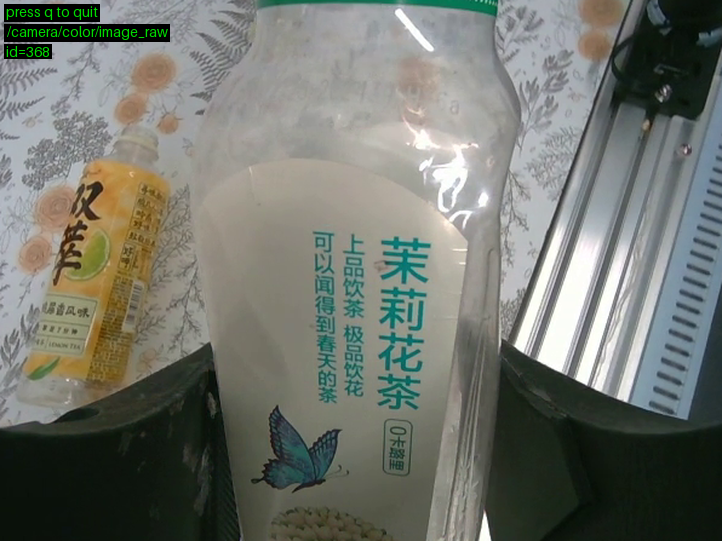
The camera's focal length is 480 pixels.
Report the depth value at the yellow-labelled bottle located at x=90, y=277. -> Close to 314 millimetres.
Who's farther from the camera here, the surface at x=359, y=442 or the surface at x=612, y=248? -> It's the surface at x=612, y=248.
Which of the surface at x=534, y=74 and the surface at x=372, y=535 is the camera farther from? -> The surface at x=534, y=74, I'd say.
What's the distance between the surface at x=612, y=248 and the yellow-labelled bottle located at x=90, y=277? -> Around 381 millimetres.
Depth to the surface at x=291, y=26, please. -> About 69 millimetres from the camera.
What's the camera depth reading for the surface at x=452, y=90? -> 68 millimetres or so.
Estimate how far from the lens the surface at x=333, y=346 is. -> I'd say 72 millimetres.
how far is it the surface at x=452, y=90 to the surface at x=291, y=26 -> ~26 millimetres
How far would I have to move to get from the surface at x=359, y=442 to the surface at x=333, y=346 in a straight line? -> Just about 18 millimetres.
